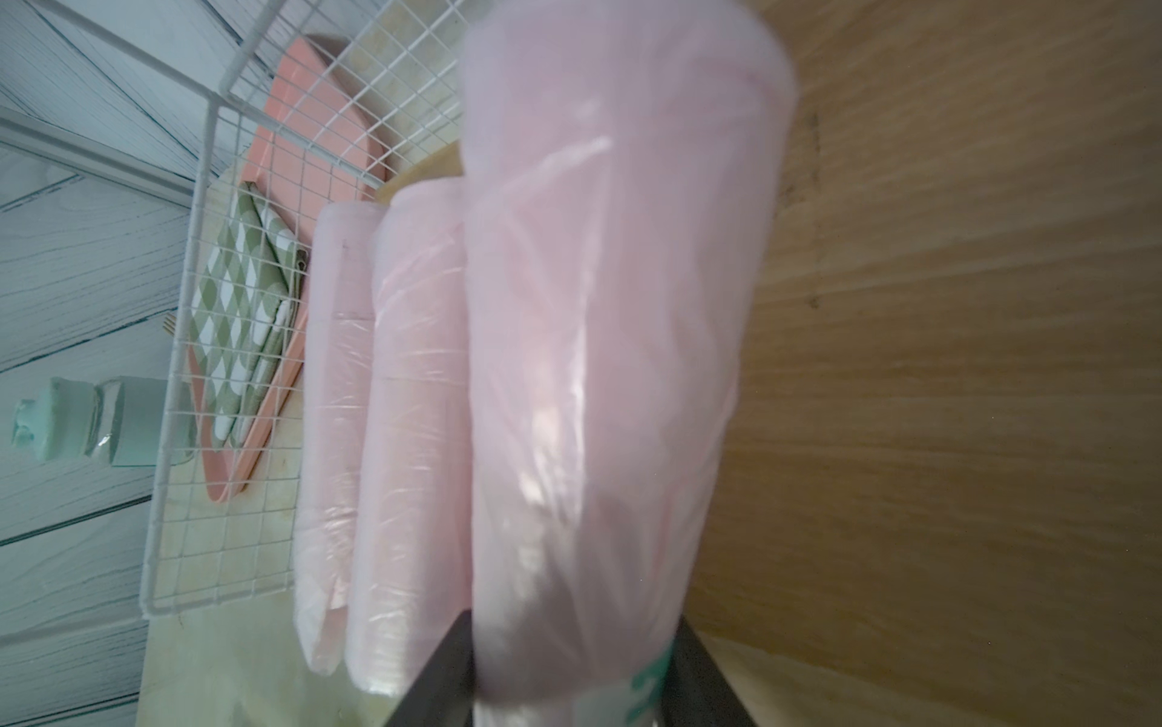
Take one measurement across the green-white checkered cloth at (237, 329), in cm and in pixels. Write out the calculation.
Real span ≈ 18.9 cm
Edges: (212, 440), (268, 202)
Span in the image = √((268 - 212)² + (440 - 202)²) = 244 px
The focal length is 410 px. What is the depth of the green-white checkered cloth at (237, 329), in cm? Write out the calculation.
Distance from the camera = focal length · real span / span in the image = 410 · 18.9 / 244 = 31.8 cm
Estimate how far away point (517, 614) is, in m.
0.071
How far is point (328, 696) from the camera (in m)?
0.221
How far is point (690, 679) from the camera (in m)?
0.070
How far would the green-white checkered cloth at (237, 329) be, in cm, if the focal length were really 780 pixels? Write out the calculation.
Distance from the camera = focal length · real span / span in the image = 780 · 18.9 / 244 = 60.4 cm
